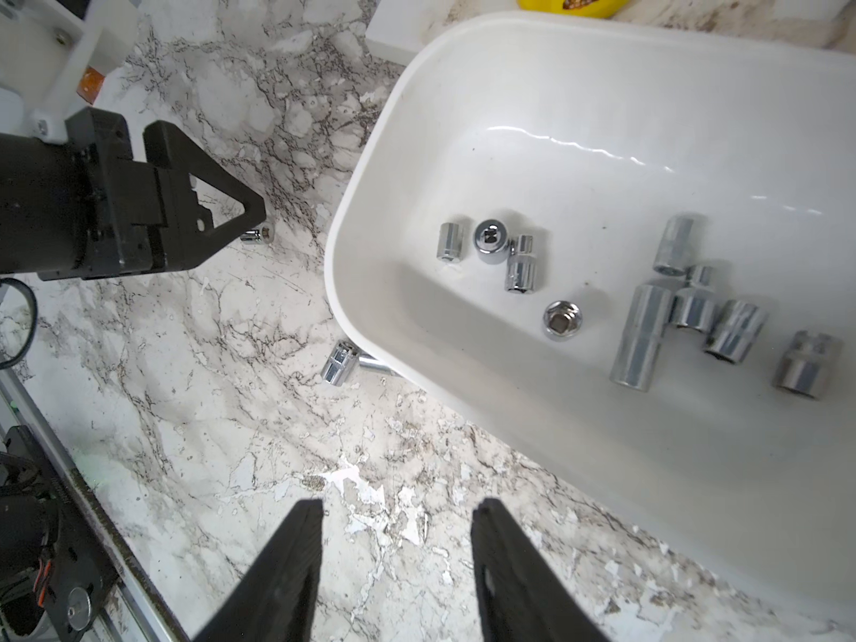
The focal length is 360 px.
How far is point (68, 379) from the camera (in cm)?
36.3
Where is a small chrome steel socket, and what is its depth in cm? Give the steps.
Pixel: (522, 259)
Opposite edges: (518, 293), (524, 234)
Size in pixels = sqrt((524 - 518)**2 + (293 - 234)**2) = 59 px
Real size ~ 3.2 cm
Depth = focal length * real size / size in pixels = 360 * 3.2 / 59 = 19.5 cm
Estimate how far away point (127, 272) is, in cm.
16.3
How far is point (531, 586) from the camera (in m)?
0.060
